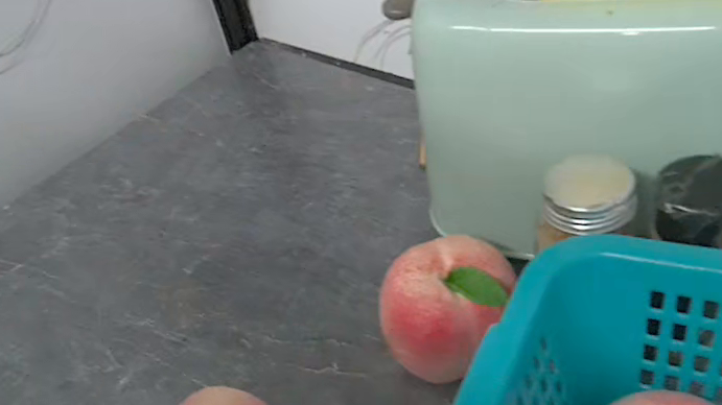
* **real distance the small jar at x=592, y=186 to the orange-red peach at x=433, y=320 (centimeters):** 10.0
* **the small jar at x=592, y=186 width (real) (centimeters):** 4.1
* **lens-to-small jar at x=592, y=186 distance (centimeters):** 32.7
